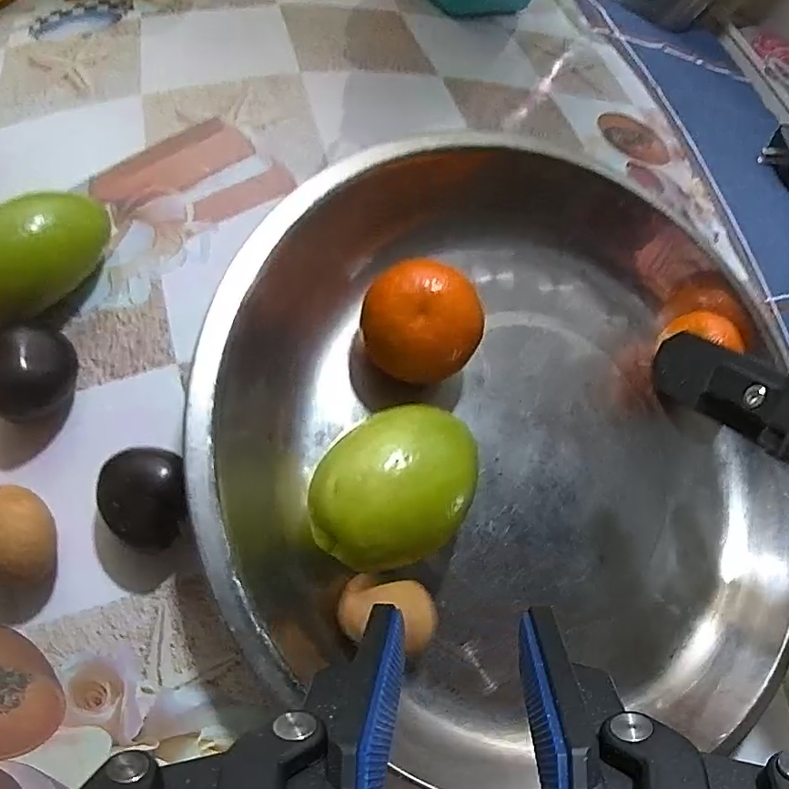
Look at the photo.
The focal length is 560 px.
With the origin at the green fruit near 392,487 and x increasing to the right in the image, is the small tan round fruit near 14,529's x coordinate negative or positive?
negative
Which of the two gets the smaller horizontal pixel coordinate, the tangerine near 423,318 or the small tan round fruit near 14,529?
the small tan round fruit
